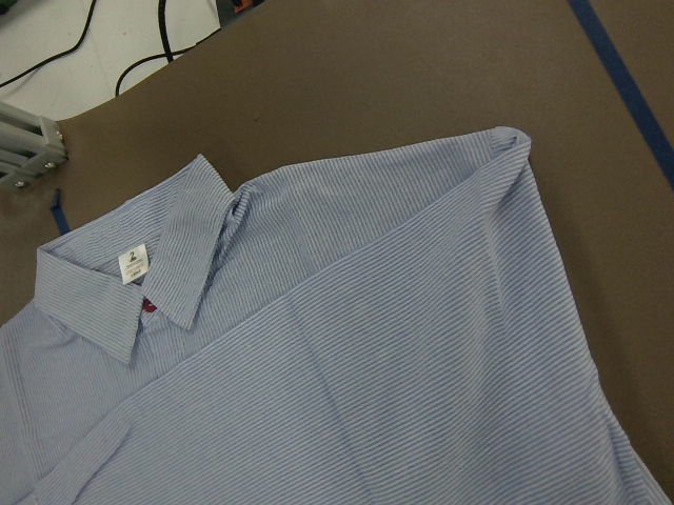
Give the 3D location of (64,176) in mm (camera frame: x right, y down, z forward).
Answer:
(-222, -61, 395)

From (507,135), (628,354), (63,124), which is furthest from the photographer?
(63,124)

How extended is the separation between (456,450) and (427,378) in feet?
0.14

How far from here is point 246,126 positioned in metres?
0.35

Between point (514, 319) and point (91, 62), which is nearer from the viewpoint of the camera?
point (514, 319)

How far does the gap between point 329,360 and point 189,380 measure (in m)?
0.10

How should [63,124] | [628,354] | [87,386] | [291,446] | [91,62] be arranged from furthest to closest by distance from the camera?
[91,62] → [63,124] → [87,386] → [291,446] → [628,354]

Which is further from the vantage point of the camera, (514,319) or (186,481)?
(186,481)

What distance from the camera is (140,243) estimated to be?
367 mm

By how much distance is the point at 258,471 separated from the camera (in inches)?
12.49

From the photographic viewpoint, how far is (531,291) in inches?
11.06

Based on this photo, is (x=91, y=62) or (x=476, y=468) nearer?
(x=476, y=468)

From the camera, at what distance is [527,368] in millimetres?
279

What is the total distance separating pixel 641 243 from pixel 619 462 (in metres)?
0.12

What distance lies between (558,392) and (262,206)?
21.7 centimetres

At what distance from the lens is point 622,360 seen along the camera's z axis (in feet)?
0.87

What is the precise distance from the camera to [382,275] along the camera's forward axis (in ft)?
1.01

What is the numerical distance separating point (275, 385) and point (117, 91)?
0.35m

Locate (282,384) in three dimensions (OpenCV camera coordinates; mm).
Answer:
(-37, 88, 320)

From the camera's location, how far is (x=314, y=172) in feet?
1.09

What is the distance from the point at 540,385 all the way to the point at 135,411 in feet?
0.90

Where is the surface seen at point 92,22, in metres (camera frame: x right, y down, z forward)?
(-0.277, -0.258, 0.546)

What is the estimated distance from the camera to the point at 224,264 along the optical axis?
0.35 metres
